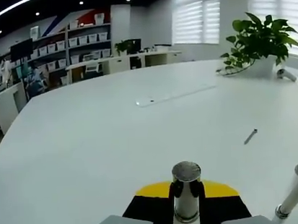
Query: Along the camera's optical axis, how much farther is point (264, 9) than the potted plant near (260, 43)? Roughly is fine. Write numbers in words.
Result: thirty-eight inches
Query: distance the potted plant near (260, 43) and point (156, 81)
Roughly is fine. Write numbers in words.
Result: twenty-two inches
Query: Which is closer to where the photo was taken from, point (111, 122) or point (156, 81)?
Result: point (111, 122)
Query: Give me the range from the camera to point (202, 195). Roughly is fine. Write numbers in words.
Result: three inches
Query: Range to point (215, 125)? Roughly is fine. Write numbers in words.
Result: ten inches
Query: Which of these is closer to the viewer: point (141, 58) or point (158, 105)?
Result: point (158, 105)
Query: How far is point (264, 9) away from point (111, 122)? Roughly is fine. Write numbers in words.
Result: one hundred ten inches
